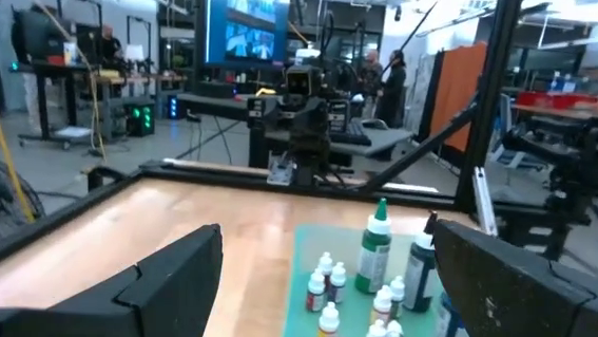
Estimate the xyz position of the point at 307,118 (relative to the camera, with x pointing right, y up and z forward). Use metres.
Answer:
(0.013, 0.081, 0.560)

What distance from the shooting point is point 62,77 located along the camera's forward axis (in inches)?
153.59

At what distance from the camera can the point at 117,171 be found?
2.278 feet

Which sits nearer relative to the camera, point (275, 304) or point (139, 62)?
point (275, 304)

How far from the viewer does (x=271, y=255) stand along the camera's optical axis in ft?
1.643

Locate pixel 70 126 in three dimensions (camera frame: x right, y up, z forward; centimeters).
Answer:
(-300.5, 55.3, 440.0)

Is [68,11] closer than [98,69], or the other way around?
[98,69]

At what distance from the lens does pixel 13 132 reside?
415.4 cm

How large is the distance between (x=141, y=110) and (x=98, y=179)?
4344 millimetres

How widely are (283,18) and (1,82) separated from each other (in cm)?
452.1

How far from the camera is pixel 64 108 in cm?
427.4

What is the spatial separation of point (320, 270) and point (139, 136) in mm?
4797

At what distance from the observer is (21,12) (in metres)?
3.541

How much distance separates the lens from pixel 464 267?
3.48 inches

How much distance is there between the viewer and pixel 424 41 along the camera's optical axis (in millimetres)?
4922

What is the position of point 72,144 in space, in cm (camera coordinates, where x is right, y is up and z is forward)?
(-281.8, 30.1, 416.4)

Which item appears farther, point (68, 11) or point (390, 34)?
point (390, 34)

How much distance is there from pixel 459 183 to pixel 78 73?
14.048 ft

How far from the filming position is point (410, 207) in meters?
0.764

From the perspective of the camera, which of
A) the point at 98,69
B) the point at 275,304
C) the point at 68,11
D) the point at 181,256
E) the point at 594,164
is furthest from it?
the point at 68,11

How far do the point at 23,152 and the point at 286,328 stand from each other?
450.2 cm

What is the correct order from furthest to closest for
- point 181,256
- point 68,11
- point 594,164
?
point 68,11
point 594,164
point 181,256

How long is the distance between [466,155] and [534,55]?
16.570ft
